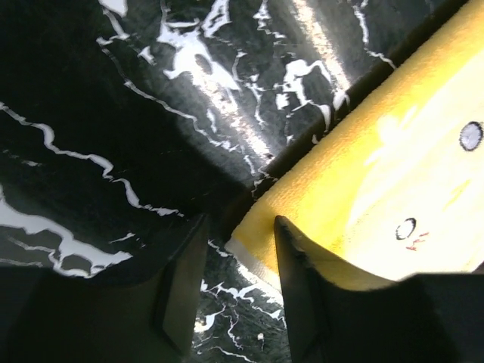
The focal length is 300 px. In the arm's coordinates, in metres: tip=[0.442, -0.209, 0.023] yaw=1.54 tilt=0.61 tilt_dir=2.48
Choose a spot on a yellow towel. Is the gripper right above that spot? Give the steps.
Yellow towel: at (387, 193)
Going straight down, the gripper lands at: (232, 213)
Offset right in the picture ≈ 0.097 m
Offset up in the picture ≈ 0.002 m
Picture right, in the arm's axes = (cos(yaw), sin(yaw)) = (cos(1.54), sin(1.54)) = (0.031, 1.000)
Picture up, in the arm's axes = (-sin(yaw), cos(yaw)) = (-1.000, 0.031)
Move = offset right · picture right + offset up · picture up = 0.097 · (0.031, 1.000) + 0.002 · (-1.000, 0.031) = (0.001, 0.097) m
New position = tip + move = (0.442, -0.209) + (0.001, 0.097) = (0.443, -0.112) m
Length of the move = √(0.001² + 0.097²) = 0.097 m
Lined up (within 0.02 m)? 0.097 ≥ 0.02, so no
